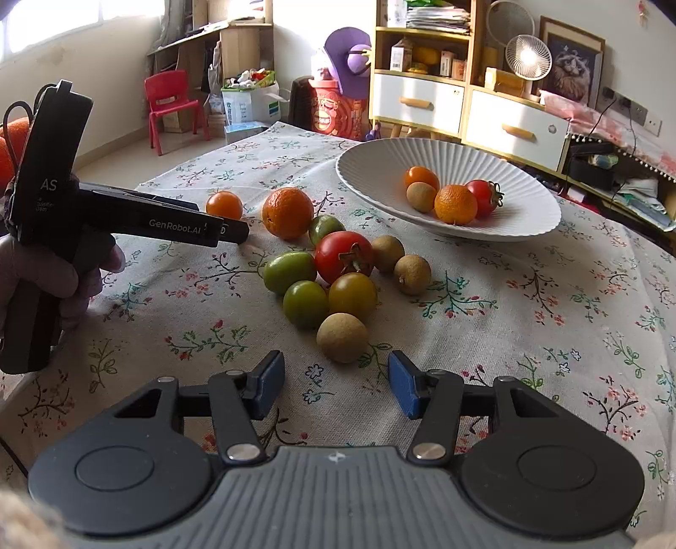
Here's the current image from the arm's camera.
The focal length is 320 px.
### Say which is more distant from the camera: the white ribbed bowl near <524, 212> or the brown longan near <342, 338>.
The white ribbed bowl is deeper.

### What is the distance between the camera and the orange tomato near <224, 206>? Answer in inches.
That's 9.9in.

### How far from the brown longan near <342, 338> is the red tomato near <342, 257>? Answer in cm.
roughly 5.2cm

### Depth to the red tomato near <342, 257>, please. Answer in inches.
7.2in or so.

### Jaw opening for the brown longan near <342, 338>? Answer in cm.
Roughly 2.6cm.

